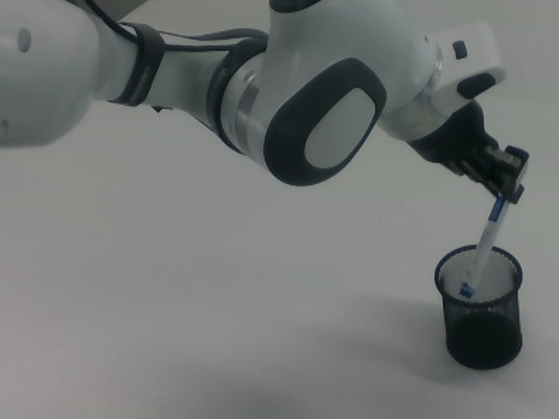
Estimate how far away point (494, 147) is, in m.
0.802
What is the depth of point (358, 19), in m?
0.654
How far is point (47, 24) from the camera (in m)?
0.519
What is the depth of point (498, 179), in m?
0.851
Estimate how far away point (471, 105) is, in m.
0.779
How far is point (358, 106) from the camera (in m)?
0.665
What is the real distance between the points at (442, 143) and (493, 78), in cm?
8.2
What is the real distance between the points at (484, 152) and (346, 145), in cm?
17.6
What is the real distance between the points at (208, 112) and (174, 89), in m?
0.034
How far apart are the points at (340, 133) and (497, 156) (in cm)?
19.7
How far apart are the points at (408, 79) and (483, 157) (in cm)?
13.7
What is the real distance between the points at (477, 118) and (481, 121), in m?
0.009
